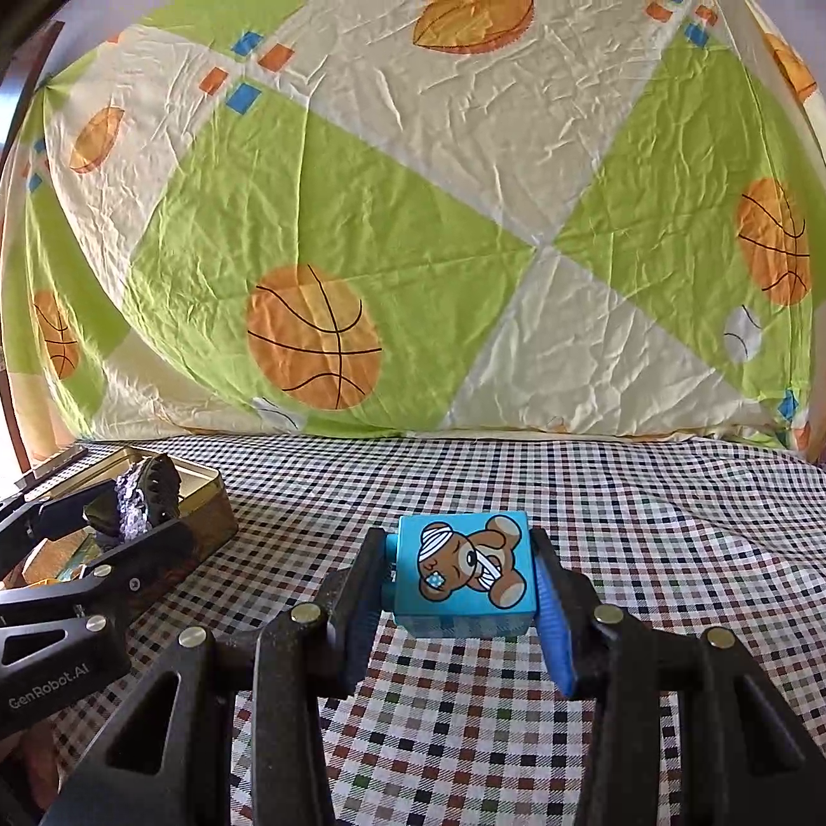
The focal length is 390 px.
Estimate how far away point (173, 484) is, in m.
0.158
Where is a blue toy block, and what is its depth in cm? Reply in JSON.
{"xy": [465, 569], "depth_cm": 10.1}
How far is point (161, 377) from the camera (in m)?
0.421
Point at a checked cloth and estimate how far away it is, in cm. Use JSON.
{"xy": [694, 534], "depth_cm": 25.7}
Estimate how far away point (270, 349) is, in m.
0.381
